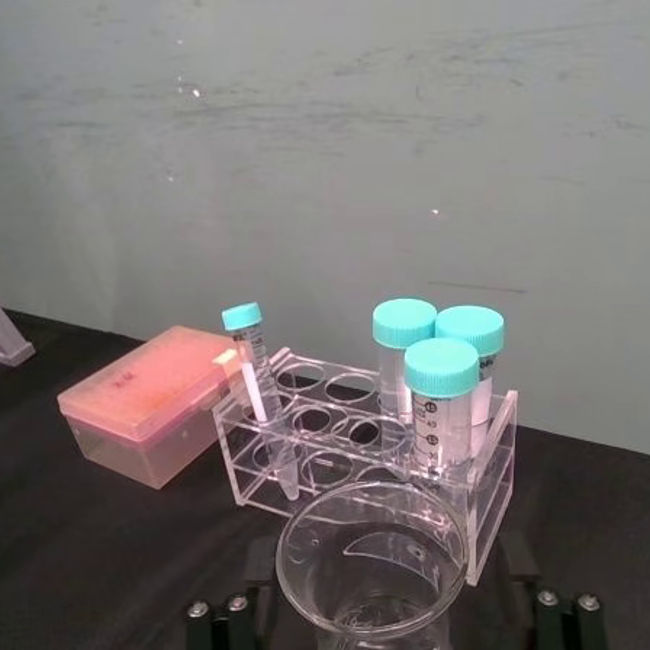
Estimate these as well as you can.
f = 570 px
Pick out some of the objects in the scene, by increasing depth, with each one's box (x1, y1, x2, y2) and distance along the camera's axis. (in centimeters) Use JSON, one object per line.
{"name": "pink plastic box", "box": [58, 326, 239, 489], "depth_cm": 36.3}
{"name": "clear plastic tube rack", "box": [213, 348, 518, 585], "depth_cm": 39.4}

